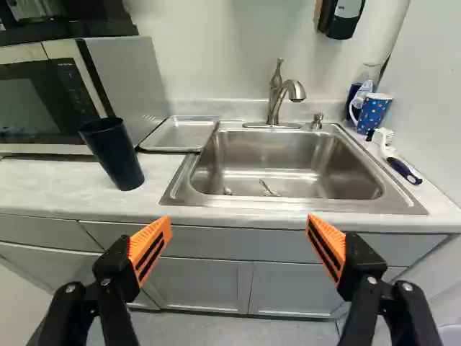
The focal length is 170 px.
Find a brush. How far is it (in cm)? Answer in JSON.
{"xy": [395, 161], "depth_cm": 51.4}
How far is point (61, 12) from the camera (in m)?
0.442
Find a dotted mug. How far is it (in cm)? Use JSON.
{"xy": [372, 111], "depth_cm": 64.6}
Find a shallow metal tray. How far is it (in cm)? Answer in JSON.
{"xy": [180, 135], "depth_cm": 72.2}
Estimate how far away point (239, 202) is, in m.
0.430
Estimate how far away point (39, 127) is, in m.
0.497
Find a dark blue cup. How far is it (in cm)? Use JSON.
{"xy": [114, 153], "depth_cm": 39.2}
